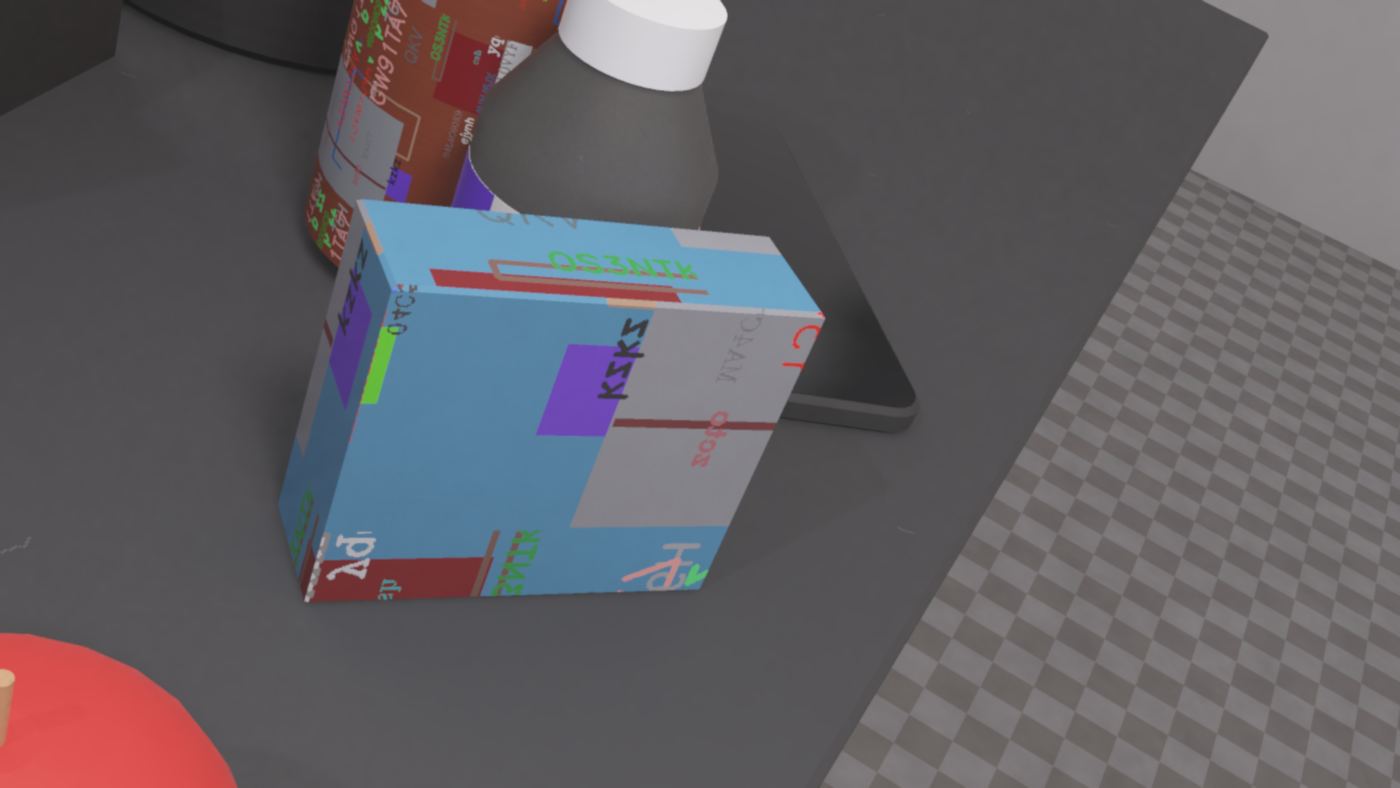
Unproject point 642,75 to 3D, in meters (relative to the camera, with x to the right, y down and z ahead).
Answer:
(-0.011, -0.060, 0.302)

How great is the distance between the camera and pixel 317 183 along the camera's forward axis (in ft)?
1.253

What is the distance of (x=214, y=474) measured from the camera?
31.8cm

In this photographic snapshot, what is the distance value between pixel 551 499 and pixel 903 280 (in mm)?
210

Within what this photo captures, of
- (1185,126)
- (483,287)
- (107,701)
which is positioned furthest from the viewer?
(1185,126)

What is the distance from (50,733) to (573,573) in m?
0.146

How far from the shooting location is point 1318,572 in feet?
7.054

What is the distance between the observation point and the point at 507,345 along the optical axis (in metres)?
0.276

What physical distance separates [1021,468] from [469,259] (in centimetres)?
189.1

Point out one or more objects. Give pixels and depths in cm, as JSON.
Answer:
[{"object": "box", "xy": [535, 404], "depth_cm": 28.7}]

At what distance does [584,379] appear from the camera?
0.945 ft

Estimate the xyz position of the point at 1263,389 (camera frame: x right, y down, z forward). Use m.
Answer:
(0.889, -0.007, 2.543)

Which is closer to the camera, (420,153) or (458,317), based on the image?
(458,317)

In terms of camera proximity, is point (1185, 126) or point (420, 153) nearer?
point (420, 153)

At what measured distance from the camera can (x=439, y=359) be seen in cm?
27.3

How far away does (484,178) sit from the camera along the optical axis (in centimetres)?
31.6

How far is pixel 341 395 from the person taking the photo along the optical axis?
0.282m

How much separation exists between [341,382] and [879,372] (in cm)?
17.7
